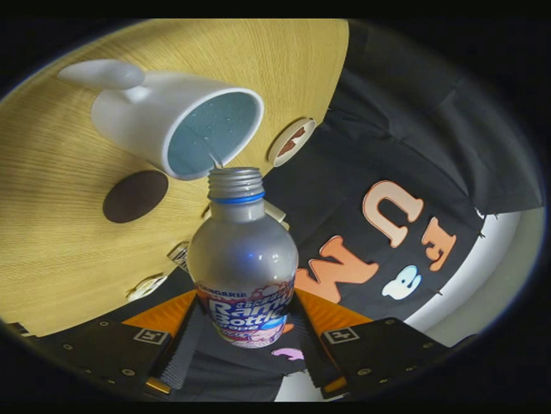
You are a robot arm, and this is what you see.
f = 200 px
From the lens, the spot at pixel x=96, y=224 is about 18.4 cm away.
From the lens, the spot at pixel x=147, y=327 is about 6.9 cm away.
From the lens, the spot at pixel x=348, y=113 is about 84.0 cm away.
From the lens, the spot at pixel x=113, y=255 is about 24.9 cm away.
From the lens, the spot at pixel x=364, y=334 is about 6.7 cm away.
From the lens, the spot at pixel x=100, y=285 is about 24.7 cm away.
